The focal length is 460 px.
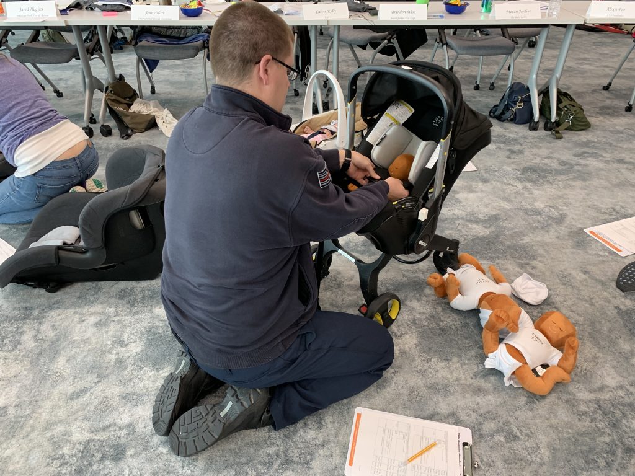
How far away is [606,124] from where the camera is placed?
3.81 m

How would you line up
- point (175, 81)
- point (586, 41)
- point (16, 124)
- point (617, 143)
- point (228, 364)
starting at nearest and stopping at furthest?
point (228, 364) → point (16, 124) → point (617, 143) → point (175, 81) → point (586, 41)

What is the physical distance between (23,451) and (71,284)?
87cm

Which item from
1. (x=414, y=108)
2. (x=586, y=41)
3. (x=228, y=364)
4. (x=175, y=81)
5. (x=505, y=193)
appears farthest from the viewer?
(x=586, y=41)

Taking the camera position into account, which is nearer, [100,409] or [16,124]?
[100,409]

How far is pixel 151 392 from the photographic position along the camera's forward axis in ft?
5.54

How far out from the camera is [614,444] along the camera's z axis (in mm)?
1496

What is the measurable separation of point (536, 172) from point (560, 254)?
3.17 ft

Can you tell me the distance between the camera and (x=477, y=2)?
3.99m

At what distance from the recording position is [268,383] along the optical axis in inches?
58.2

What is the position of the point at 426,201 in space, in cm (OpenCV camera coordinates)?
(42, -14, 175)

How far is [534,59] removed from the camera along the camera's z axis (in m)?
3.68

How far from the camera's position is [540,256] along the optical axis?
234cm

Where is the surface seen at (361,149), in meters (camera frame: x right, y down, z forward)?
(0.19, -0.39, 2.01)

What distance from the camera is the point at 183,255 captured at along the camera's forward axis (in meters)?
1.29

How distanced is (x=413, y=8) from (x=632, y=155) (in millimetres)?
1916

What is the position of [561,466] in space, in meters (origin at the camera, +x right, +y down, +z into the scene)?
(0.77, 0.72, 1.44)

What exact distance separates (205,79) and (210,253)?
3.13 meters

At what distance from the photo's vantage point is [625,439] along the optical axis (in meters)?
1.51

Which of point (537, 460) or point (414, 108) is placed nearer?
point (537, 460)

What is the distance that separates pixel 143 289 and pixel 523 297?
174cm

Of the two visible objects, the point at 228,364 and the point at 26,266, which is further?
the point at 26,266

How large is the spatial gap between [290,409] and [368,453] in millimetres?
287
